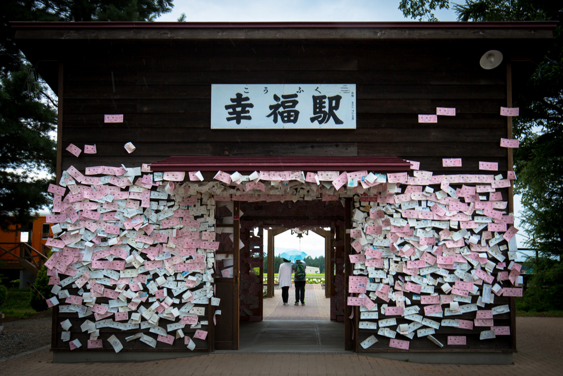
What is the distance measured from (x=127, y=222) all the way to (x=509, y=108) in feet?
19.0

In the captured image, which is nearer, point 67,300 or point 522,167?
point 67,300

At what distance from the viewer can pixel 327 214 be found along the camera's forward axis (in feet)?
31.3

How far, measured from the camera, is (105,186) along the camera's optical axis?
6.18 metres

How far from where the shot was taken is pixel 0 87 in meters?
9.78

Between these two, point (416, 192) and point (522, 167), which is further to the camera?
point (522, 167)

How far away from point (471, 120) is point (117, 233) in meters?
5.44

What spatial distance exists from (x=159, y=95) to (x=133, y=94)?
15.4 inches

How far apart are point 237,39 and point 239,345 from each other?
4.73 meters

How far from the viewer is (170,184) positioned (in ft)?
18.8

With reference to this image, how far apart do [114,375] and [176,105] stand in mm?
3779

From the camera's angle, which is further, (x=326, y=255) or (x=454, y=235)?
(x=326, y=255)

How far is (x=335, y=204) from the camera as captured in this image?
351 inches

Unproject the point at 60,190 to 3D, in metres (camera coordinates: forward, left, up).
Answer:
(6.14, 3.23, -0.03)

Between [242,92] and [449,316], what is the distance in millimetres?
4393

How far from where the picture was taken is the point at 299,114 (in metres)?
6.25

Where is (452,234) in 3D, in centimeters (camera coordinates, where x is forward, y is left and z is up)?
(600, -245, -67)

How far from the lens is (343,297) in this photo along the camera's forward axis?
9336 millimetres

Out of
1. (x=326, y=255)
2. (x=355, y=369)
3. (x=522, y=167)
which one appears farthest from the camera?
(x=326, y=255)

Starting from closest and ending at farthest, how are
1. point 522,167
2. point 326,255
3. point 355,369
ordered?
point 355,369, point 522,167, point 326,255

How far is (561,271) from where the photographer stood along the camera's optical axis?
11164mm

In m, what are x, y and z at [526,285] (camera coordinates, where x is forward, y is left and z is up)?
(12.84, -7.51, -2.98)

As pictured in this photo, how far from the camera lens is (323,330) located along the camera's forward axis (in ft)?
27.2
